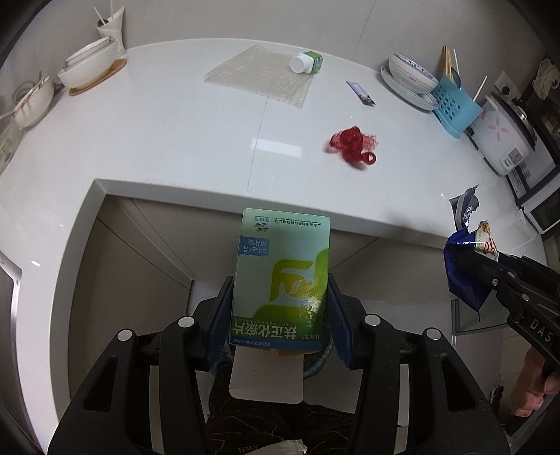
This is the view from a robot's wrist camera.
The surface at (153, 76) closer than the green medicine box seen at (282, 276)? No
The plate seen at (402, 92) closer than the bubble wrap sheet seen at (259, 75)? No
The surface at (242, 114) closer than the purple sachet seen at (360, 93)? Yes
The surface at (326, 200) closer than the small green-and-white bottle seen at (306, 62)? Yes
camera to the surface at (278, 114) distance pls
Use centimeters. Around 28.0 centimeters
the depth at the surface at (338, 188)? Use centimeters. Around 24.0 centimeters
